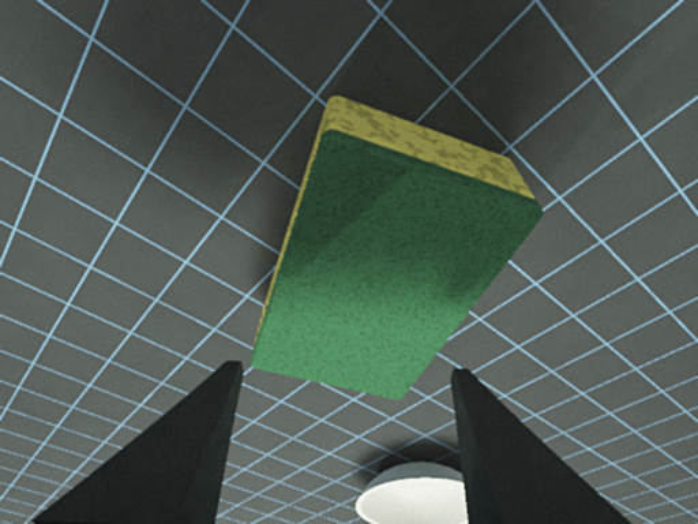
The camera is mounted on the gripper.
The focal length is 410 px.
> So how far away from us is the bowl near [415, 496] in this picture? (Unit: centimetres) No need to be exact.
29
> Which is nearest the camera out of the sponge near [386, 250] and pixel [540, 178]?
sponge near [386, 250]
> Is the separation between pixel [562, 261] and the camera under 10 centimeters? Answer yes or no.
No
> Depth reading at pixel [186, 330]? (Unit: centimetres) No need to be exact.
19
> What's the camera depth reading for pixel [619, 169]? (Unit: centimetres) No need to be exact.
14
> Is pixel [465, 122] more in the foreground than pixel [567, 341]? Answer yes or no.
Yes
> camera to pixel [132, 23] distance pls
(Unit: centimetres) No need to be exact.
11
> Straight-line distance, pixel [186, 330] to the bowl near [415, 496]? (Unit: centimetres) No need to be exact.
21
